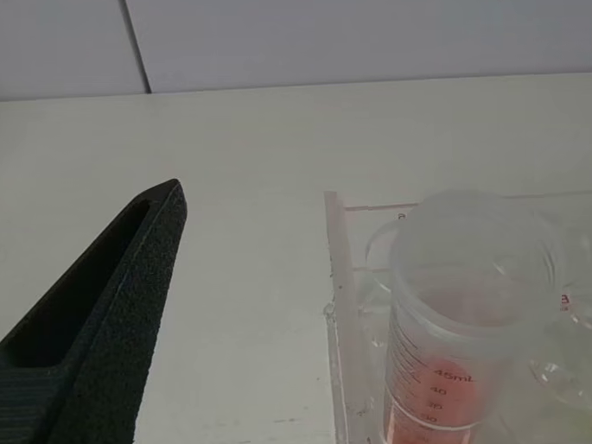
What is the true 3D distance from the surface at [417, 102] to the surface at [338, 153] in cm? 6.9 cm
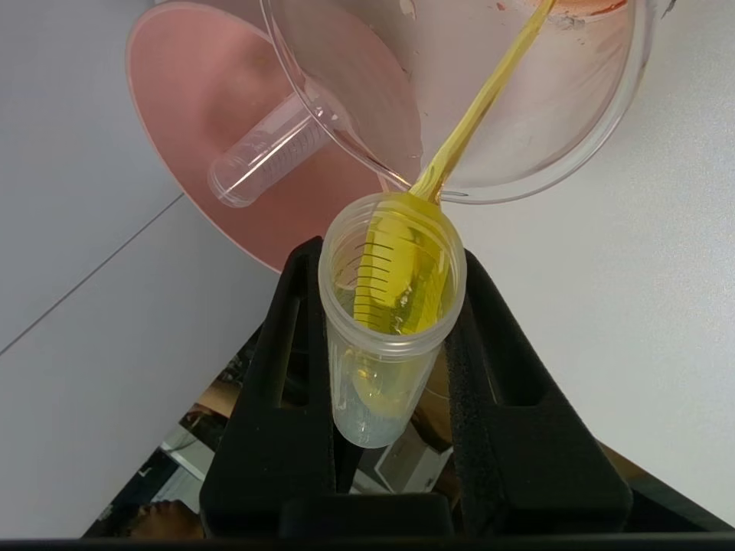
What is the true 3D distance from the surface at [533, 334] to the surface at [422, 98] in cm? 17.2 cm
